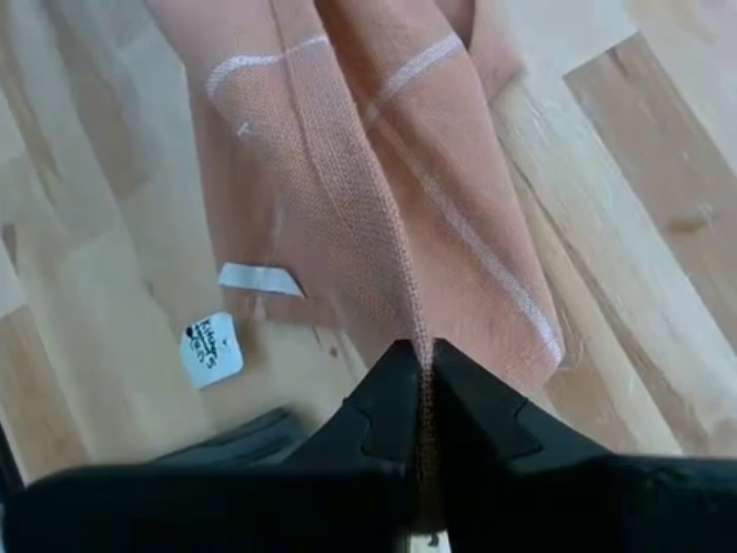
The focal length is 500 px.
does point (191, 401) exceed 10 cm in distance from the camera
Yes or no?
Yes
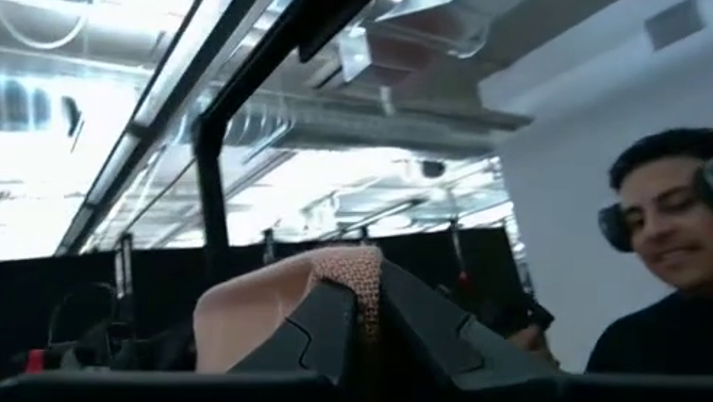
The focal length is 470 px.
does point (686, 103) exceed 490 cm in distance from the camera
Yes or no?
No
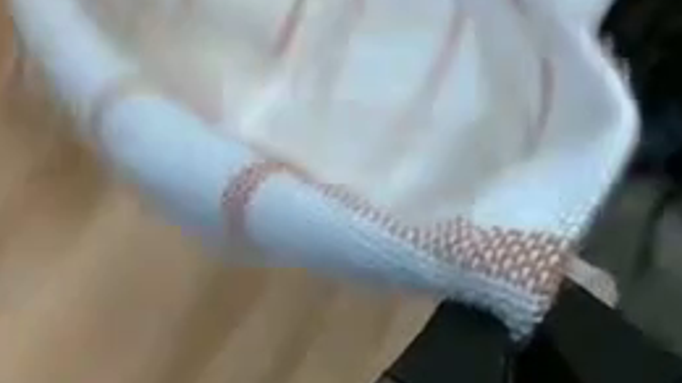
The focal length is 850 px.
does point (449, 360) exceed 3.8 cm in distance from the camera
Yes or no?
Yes
